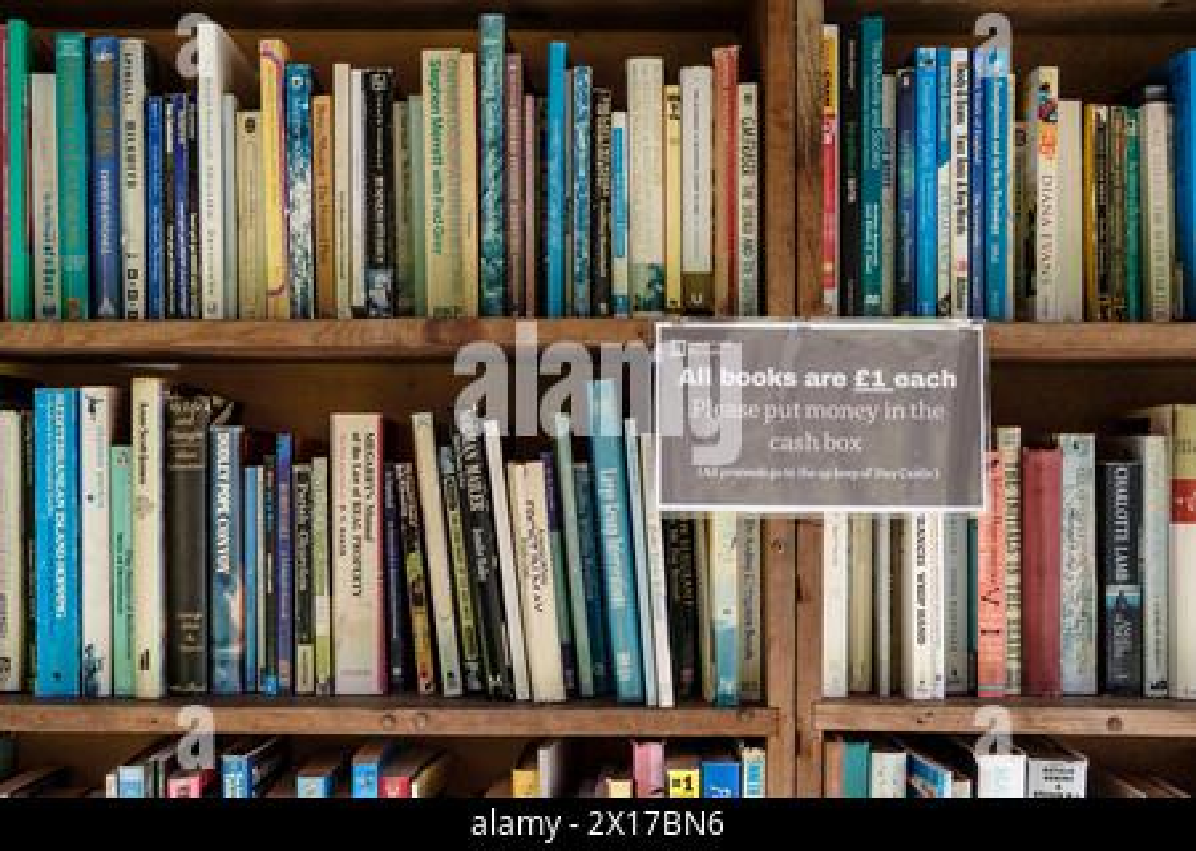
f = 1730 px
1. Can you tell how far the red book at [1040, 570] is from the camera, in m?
1.367 m.
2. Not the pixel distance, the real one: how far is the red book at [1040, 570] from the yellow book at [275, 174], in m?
0.680 m.
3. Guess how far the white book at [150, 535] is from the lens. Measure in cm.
136.6 cm.
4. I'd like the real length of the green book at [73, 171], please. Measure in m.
0.225 m.
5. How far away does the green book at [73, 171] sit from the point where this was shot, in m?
1.375 m.
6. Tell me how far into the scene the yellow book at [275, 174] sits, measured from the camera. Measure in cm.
137.1 cm.
